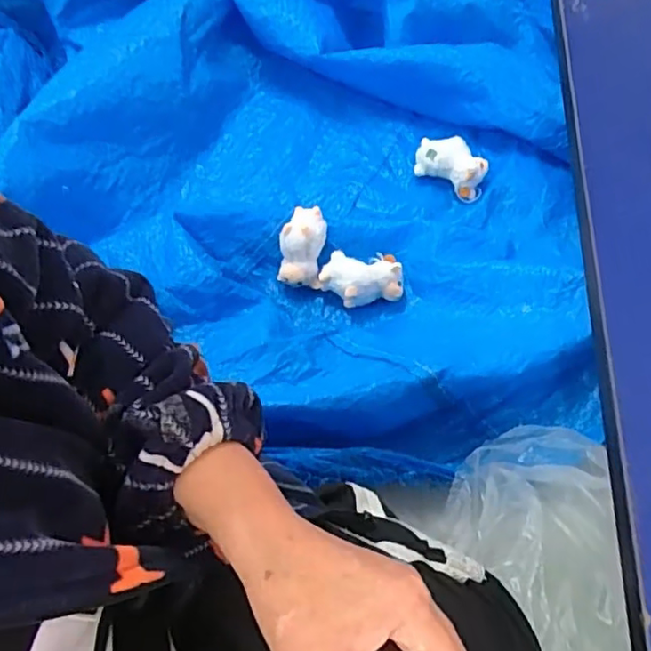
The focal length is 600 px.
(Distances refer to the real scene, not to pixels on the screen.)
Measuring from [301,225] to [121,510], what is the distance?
2.152 feet

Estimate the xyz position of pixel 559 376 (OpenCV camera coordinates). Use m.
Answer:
(0.333, 0.073, 0.848)

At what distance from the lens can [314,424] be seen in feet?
2.482

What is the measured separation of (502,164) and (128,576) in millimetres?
952

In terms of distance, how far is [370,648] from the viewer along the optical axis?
10.02 inches

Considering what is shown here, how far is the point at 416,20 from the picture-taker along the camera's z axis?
1.069 meters

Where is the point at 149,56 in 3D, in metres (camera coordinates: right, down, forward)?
(-0.275, -0.421, 0.933)

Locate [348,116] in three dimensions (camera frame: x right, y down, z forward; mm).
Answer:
(41, -379, 1085)

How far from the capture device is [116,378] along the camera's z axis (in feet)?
1.034

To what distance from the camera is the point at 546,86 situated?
3.329 ft

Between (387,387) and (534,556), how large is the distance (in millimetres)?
253

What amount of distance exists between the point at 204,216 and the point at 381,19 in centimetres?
56.2

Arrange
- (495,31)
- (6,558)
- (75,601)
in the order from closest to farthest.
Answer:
(6,558) → (75,601) → (495,31)

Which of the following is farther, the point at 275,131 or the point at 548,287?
the point at 275,131

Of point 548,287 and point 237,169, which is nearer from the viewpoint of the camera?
point 548,287

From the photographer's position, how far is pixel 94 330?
330 mm

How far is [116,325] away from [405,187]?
78.3 centimetres

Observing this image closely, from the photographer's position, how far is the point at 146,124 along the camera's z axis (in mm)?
953

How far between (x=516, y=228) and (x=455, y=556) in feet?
2.247

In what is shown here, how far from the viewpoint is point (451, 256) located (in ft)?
3.011

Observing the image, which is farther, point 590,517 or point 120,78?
point 120,78

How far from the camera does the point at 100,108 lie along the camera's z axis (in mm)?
878

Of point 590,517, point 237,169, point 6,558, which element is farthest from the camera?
point 237,169
